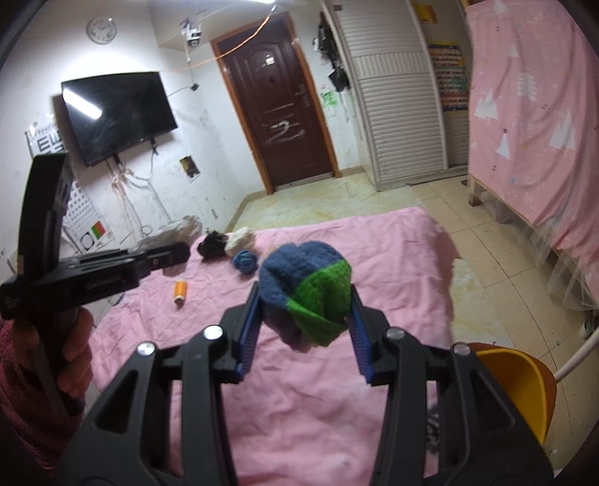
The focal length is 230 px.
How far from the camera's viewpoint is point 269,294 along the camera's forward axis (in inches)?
3.91

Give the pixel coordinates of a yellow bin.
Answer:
(520,385)

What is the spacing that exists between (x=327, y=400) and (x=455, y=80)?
2.39 m

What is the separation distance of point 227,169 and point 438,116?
2.23m

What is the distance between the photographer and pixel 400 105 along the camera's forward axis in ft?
5.14

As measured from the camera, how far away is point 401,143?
69.20 inches

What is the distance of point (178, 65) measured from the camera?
5.124 ft

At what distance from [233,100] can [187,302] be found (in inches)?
96.82

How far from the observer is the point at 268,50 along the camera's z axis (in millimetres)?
1842

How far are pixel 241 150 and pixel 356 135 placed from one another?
1293 mm

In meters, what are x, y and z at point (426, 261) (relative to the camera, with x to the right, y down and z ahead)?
(0.142, 0.030, 0.241)

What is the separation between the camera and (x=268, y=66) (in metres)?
1.95

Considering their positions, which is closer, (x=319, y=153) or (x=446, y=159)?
(x=446, y=159)

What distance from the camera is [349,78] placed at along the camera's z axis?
148.8 centimetres

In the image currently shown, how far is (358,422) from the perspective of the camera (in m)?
0.13

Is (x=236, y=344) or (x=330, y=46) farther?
(x=330, y=46)

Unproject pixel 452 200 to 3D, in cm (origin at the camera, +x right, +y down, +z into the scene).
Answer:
(119.1, -28.4, 156.3)

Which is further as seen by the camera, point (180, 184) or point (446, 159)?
point (446, 159)
